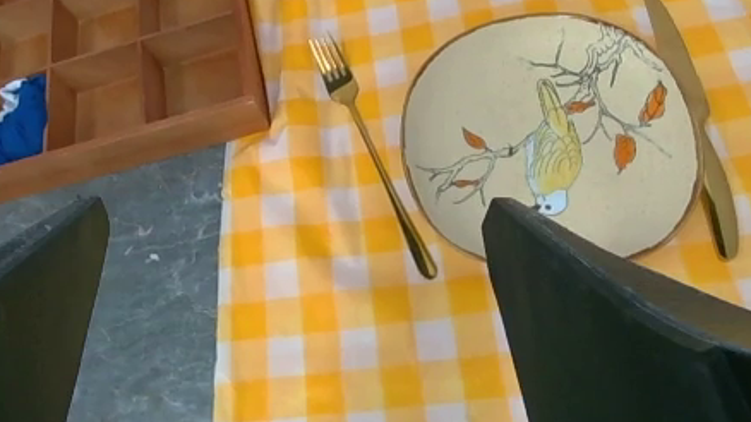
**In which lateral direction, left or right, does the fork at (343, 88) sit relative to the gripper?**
right

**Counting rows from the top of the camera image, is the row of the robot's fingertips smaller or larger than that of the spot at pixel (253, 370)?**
smaller

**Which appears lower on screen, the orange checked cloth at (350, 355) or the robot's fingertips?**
the orange checked cloth at (350, 355)

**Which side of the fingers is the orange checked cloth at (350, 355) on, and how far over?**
34 mm to the right

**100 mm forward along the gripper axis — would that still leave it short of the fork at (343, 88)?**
yes

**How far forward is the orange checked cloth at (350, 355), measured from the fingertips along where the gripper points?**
86 mm

